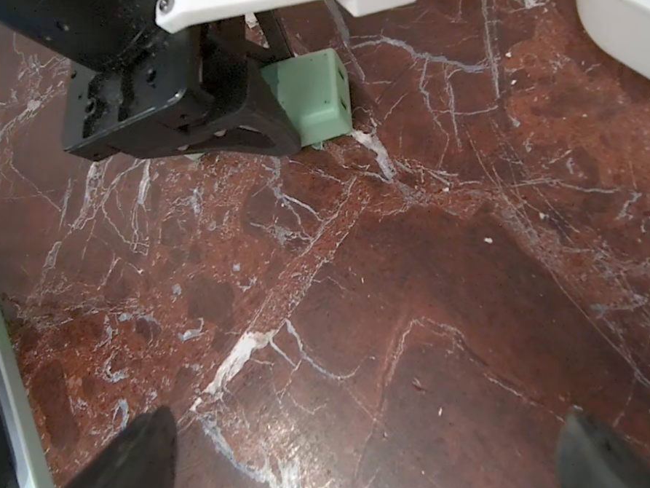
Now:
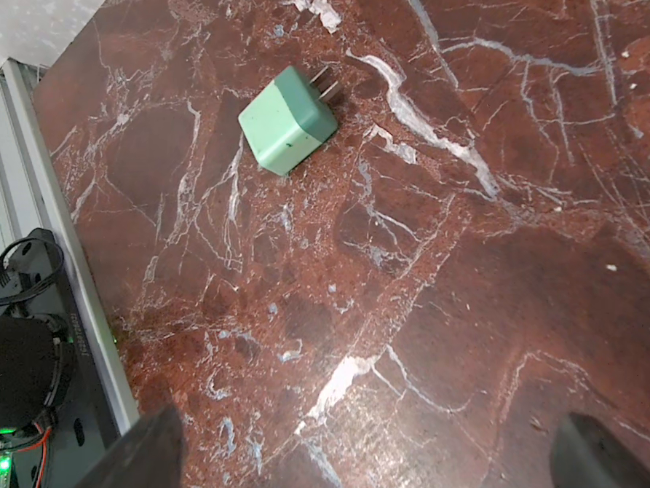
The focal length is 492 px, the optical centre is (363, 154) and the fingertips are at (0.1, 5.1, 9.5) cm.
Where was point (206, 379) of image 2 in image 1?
[103, 363]
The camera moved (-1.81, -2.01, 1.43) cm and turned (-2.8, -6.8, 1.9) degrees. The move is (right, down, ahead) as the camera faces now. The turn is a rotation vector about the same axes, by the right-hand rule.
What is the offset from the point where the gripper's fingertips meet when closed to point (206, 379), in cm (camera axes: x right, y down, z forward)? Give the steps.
In image 1: (103, 363)
Lens distortion: small
With the camera's turn undone = (103, 363) rotated by (2.8, 6.8, -1.9) degrees = (184, 332)
Shift in y = 332 − 379 = -47 px
Pixels from centre = 332 − 154 = 178 px
Depth = (focal length × move down − pixels from centre × move ahead) ÷ shift = (492 × (-2.01) − 178 × 1.43) ÷ (-47) = (-988.92 − 254.54) ÷ (-47) = -1243.46 ÷ (-47) = 26.5 cm
Right of the camera ≈ -8.4 cm
Down from the camera ≈ 11.2 cm
Offset = (right, down, depth) − fingertips = (-8.4, 11.2, 26.5) − (0.1, 5.1, 9.5) = (-8.5, 6.1, 17.0) cm
If I closed now, would that point be between the fingertips? no
